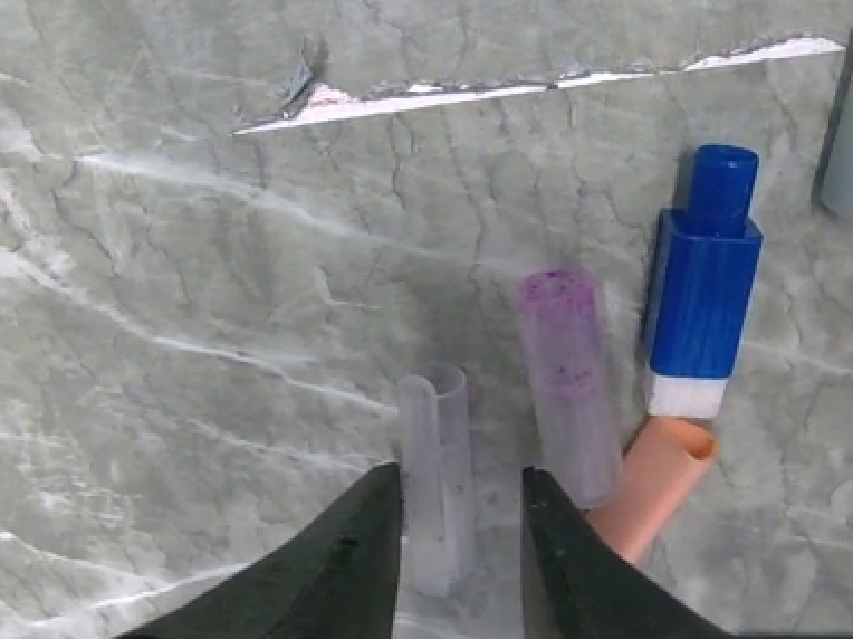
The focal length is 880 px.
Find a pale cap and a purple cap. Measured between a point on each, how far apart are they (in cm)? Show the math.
Pale cap: at (432, 452), depth: about 15.3 cm
Purple cap: at (566, 380), depth: about 13.6 cm
Offset in the image plane: about 2.5 cm
Depth offset = 15.3 - 13.6 = 1.7 cm
Straight-line distance = sqrt(offset in the image plane^2 + depth offset^2) = sqrt(2.5^2 + 1.7^2) = 3.0 cm
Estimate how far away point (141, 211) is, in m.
0.133
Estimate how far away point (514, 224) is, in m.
0.133
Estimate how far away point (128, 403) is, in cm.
15.1
